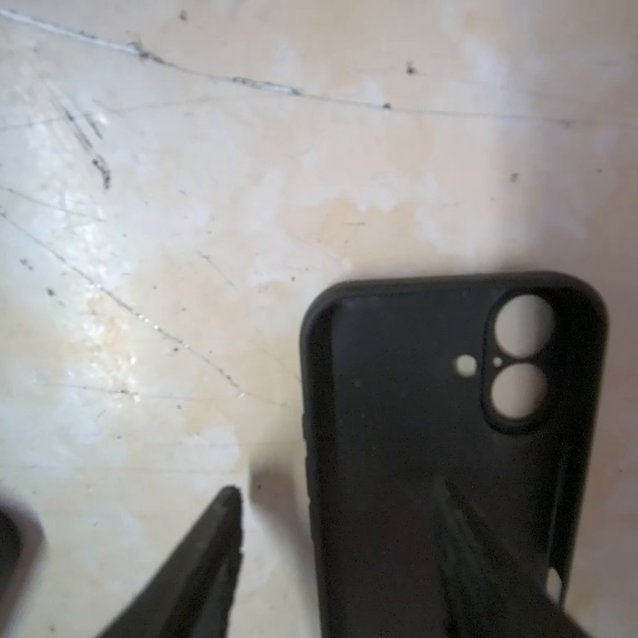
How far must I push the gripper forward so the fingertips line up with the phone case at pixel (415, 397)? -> 1.6 cm
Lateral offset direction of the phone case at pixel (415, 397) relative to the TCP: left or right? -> right
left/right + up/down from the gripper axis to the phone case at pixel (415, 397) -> right by 2.3 cm, up by 2.4 cm
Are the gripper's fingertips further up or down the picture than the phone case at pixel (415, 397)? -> down
